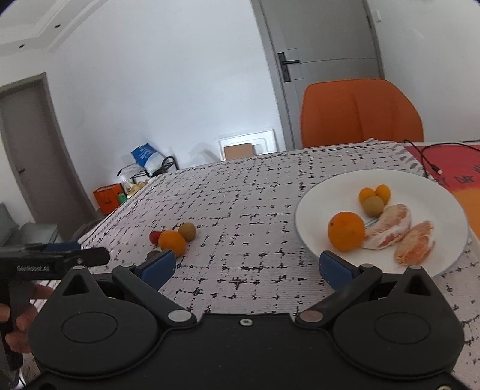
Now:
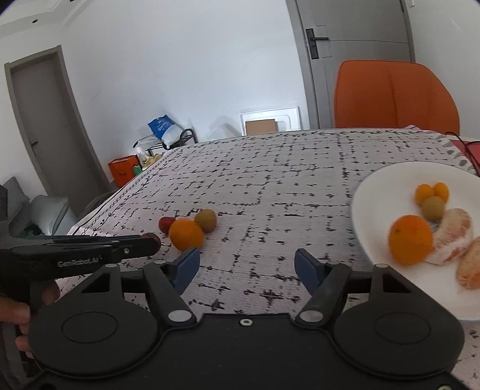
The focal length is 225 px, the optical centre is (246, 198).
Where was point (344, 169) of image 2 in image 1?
[301, 184]
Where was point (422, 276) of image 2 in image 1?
[361, 259]
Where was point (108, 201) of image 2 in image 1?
[102, 223]
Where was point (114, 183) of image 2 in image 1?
[100, 211]
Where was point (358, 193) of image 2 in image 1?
[303, 200]
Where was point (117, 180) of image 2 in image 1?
[103, 208]
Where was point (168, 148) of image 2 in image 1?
[151, 175]
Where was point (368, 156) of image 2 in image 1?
[324, 171]
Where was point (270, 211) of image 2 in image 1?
[238, 221]
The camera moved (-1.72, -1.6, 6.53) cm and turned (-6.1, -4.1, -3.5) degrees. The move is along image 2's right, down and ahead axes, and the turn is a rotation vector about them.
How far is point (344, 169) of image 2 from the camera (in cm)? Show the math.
Match in image 1: (301, 184)
Lens distortion: too large to triangulate
Depth by eye ~ 29.9 cm
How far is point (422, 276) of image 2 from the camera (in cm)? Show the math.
Match in image 1: (361, 259)
Lens distortion: too large to triangulate
Depth by eye ~ 13.5 cm
